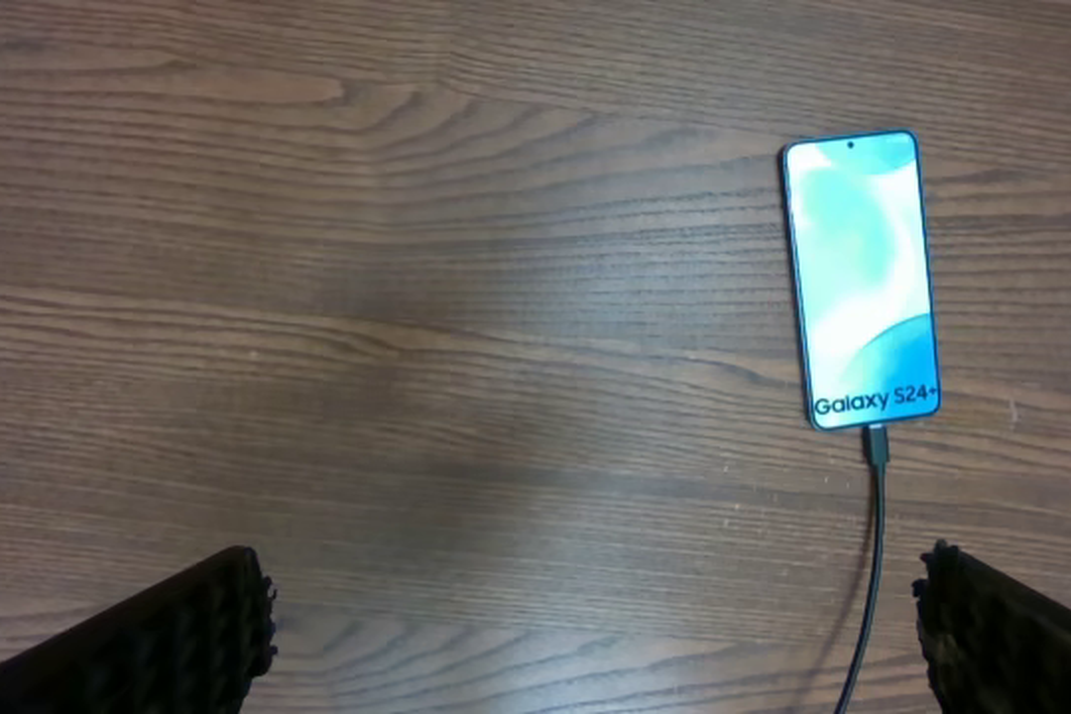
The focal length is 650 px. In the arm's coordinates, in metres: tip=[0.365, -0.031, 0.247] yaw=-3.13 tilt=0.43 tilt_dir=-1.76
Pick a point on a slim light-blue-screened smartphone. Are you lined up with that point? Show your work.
Slim light-blue-screened smartphone: at (851, 175)
Where the gripper would land: (532, 402)
Error right in the image ≈ 0.168 m
Error up in the image ≈ 0.123 m
Image right, in the arm's axes = (cos(yaw), sin(yaw)) = (cos(-3.13), sin(-3.13)) = (-1.000, -0.012)
Image up, in the arm's axes = (-sin(yaw), cos(yaw)) = (0.012, -1.000)
Move = error right × image right + error up × image up = 0.168 × (-1.000, -0.012) + 0.123 × (0.012, -1.000) = (-0.167, -0.125) m
Target = tip + move = (0.365, -0.031) + (-0.167, -0.125) = (0.198, -0.156) m
Distance to move = √((-0.167)² + (-0.125)²) = 0.209 m
Lined up (within 0.02 m)? 0.209 ≥ 0.02, so no
